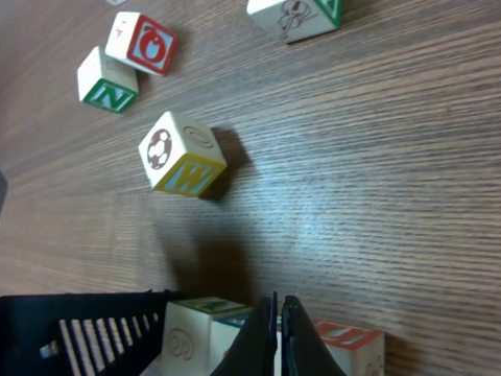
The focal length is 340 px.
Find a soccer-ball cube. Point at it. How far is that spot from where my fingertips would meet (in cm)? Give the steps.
Where the fingertips would meet: at (277, 311), depth ≈ 9.5 cm
Soccer-ball cube: at (179, 147), depth ≈ 16.2 cm
Ahead = object depth − fingertip depth = 16.2 − 9.5 = 6.7 cm
Right of the fingertips ≈ -4.7 cm
Down from the fingertips ≈ -5.4 cm
Straight-line distance = √(ahead² + right² + down²) = √(6.7² + (-4.7)² + (-5.4)²) = 9.8 cm
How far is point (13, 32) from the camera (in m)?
0.49
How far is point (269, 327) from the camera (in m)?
0.07
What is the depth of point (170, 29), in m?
0.24
